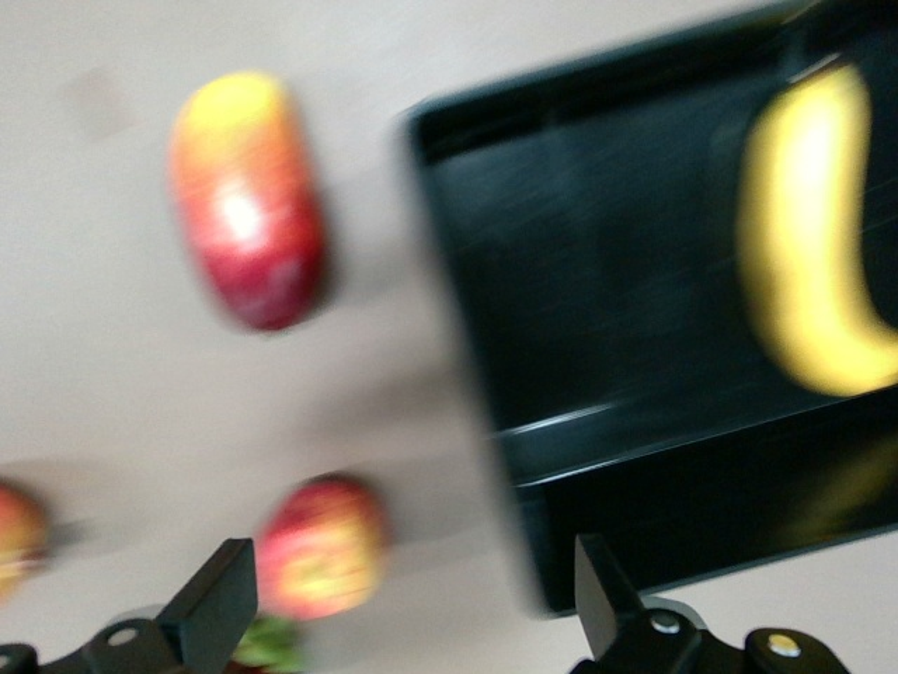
Q: Camera-to-banana range? Give it in cm. Just the number.
A: 28.5
Q: Camera-to-oblong red-yellow mango range? Give it in cm. Just the number.
A: 23.6
Q: Camera-to-box range? Give it in cm. Just the number.
A: 34.7
Q: Planning a pinch grasp on the oblong red-yellow mango: how wide is it? Give it in cm. Just the number.
A: 6.1
Q: The oblong red-yellow mango — real length? Give it in cm. Just the number.
A: 11.4
